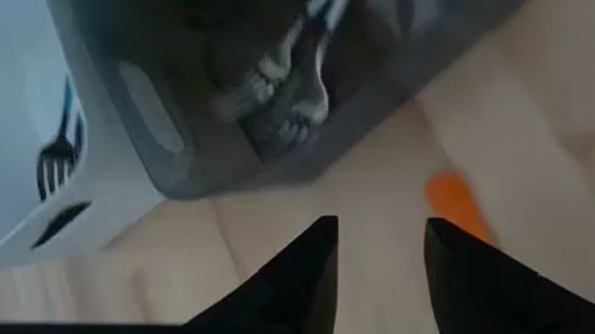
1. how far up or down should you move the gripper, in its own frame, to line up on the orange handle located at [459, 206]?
0.037 metres down.
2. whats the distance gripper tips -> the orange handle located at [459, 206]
0.114 metres.
